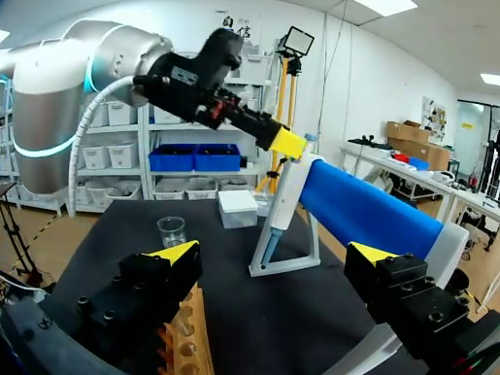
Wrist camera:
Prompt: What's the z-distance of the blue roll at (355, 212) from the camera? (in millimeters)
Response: Roughly 195 millimeters.

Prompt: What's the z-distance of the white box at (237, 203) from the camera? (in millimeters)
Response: Roughly 593 millimeters.

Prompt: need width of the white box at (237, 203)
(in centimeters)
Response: Just about 10.5 centimeters.

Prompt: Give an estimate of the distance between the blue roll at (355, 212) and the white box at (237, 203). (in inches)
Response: Around 17.5 inches.

